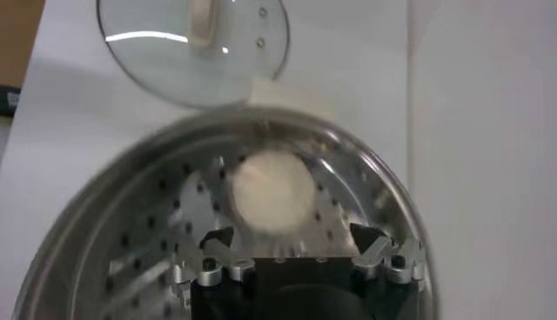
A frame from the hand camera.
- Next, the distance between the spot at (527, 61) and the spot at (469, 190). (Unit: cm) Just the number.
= 22.1
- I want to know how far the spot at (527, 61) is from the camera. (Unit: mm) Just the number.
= 441
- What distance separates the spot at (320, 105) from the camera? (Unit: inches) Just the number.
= 19.1
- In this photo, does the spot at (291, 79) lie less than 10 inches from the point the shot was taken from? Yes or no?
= No.
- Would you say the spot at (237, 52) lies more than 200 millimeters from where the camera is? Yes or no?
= Yes.
